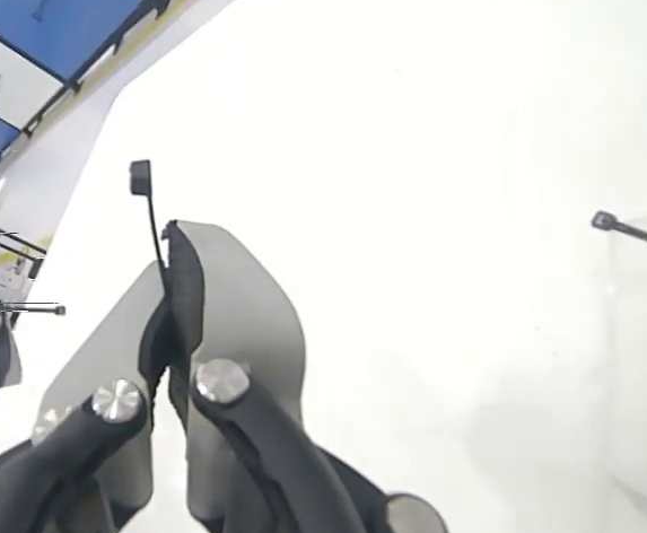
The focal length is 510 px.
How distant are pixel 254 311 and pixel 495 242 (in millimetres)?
168

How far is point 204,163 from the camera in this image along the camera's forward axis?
451 millimetres

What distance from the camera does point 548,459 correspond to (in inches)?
7.58

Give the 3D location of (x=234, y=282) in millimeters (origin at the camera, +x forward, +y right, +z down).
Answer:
(103, -20, 3)

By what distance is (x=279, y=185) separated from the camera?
1.203 ft

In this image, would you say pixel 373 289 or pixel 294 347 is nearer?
pixel 294 347

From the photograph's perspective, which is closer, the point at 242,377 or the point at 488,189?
the point at 242,377

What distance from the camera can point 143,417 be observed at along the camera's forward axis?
78mm

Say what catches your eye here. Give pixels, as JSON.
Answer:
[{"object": "black zip tie", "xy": [141, 173]}]

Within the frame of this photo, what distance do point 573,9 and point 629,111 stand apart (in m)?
0.072

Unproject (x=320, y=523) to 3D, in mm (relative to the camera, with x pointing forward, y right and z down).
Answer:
(67, -1, 33)

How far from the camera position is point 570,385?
7.82 inches

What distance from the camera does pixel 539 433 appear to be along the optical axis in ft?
0.649

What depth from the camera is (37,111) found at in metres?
3.500

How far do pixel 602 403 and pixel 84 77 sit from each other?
384.1 centimetres

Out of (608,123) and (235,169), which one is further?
(235,169)

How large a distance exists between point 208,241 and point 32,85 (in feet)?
13.076

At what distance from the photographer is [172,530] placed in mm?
294
